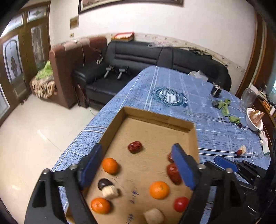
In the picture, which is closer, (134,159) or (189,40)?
(134,159)

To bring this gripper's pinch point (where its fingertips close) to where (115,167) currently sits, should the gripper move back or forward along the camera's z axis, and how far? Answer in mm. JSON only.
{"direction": "forward", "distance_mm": 44}

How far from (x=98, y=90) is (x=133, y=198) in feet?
3.54

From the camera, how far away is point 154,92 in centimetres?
41.3

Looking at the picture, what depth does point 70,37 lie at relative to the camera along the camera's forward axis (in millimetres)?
1501

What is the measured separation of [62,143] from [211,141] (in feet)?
4.35

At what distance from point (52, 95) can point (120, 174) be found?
177.2 cm

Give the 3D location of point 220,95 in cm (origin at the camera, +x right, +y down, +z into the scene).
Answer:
(49.0, -12.3, 47.9)

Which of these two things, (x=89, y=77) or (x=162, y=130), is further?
(x=89, y=77)

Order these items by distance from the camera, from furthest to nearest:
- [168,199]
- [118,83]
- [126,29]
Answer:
[126,29]
[118,83]
[168,199]

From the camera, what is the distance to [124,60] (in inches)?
50.72

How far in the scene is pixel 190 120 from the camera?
0.32 m

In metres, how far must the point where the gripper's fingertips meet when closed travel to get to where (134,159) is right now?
0.10

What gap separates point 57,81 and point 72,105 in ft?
1.61

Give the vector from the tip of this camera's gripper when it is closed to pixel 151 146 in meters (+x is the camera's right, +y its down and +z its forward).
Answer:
(0.032, 0.035, 0.109)

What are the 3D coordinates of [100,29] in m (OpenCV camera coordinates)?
(-0.645, -1.498, 1.304)

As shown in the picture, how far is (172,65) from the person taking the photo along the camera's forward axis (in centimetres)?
114.4

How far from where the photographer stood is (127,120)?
29.2cm

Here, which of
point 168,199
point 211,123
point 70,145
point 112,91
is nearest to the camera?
point 168,199

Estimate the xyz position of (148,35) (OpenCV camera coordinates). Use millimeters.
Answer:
(157, -1164, 1206)

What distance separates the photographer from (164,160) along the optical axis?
0.699ft

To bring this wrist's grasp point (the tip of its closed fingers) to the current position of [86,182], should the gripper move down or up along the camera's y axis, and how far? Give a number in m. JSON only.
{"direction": "down", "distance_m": 0.018}

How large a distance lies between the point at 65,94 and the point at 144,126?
1.36 meters

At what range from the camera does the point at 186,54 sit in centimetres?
105.0

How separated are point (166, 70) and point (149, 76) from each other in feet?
0.53

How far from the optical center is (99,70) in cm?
120.3

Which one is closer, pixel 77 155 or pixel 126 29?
pixel 77 155
